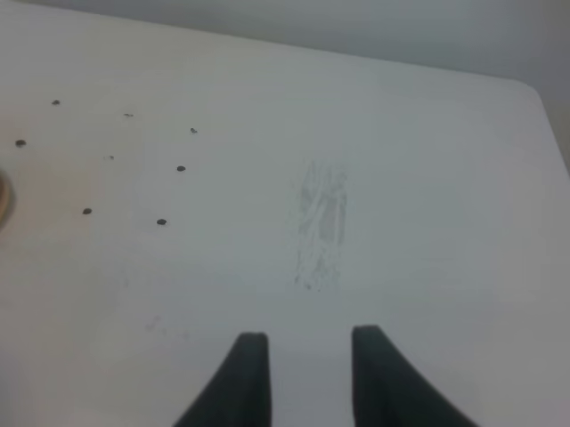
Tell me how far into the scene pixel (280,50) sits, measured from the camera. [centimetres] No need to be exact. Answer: Depth: 68 cm.
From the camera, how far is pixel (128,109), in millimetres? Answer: Somewhere near 561 mm.
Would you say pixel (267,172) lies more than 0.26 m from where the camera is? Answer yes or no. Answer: yes
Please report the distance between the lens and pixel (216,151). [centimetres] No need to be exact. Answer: Depth: 54 cm.
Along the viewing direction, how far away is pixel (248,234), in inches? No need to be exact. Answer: I'd estimate 19 in.
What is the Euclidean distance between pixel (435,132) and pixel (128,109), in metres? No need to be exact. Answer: The distance is about 0.33 m.
